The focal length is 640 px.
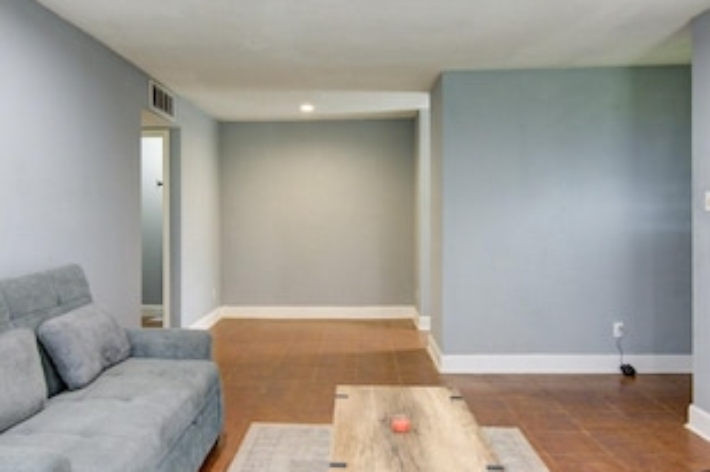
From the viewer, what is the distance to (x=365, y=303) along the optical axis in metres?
7.93

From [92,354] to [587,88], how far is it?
421 cm

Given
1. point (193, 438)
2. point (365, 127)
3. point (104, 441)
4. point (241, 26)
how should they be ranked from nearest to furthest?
point (104, 441) → point (193, 438) → point (241, 26) → point (365, 127)

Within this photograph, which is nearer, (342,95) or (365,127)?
(342,95)

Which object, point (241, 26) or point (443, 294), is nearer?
point (241, 26)

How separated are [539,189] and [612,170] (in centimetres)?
59

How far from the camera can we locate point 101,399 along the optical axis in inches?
107

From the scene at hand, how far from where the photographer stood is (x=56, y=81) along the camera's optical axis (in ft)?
11.6

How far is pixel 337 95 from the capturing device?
616cm

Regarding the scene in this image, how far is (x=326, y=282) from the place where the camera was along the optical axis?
7.92 m

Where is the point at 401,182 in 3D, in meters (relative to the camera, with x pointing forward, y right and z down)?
(7.87, 0.55, -0.68)

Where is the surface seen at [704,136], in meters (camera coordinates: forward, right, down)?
(3.90, 2.03, -0.60)

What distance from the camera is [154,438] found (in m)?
2.36

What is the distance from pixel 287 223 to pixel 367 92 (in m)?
2.38

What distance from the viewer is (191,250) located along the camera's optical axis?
6648 mm

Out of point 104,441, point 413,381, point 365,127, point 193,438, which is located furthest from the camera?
point 365,127

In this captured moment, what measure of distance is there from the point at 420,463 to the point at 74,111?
2.93m

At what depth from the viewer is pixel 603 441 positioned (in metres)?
3.79

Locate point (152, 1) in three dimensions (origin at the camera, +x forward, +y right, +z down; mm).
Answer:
(3289, -1088, -1257)

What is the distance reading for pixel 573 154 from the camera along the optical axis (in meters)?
5.28

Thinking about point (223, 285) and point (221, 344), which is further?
point (223, 285)

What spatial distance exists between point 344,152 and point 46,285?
16.7 feet

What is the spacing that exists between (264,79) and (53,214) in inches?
92.2
